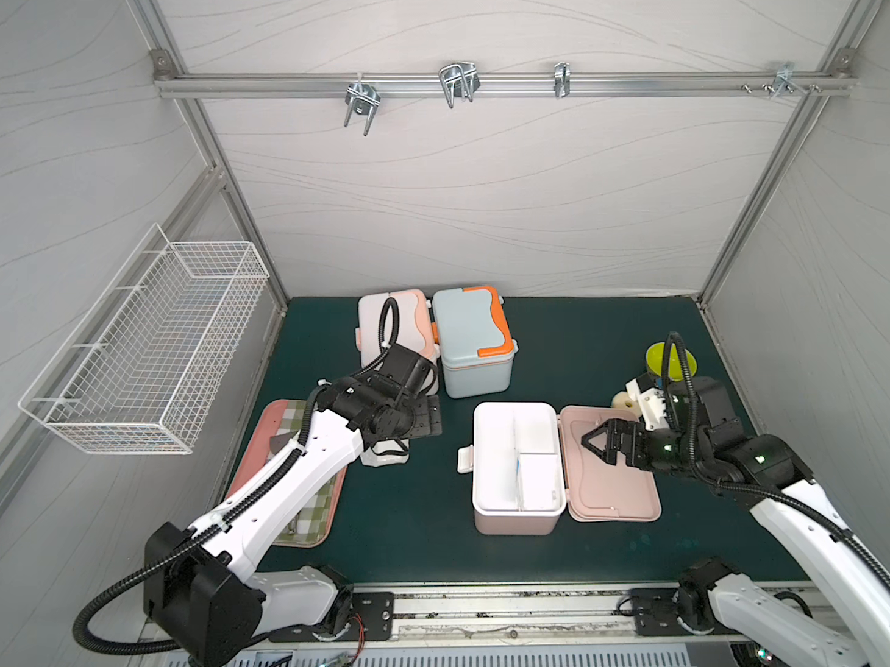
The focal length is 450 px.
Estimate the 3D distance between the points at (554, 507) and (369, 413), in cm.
40.1
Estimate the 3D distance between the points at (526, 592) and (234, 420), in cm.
74.8
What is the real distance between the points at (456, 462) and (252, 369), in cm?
64.5
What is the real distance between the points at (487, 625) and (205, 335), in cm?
64.2
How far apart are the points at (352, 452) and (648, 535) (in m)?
0.62
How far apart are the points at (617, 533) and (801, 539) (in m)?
0.42
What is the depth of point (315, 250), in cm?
114.0
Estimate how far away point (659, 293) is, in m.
1.26
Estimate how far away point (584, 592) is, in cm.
78.8
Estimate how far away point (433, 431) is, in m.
0.72
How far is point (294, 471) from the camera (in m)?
0.47
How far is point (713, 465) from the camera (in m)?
0.53
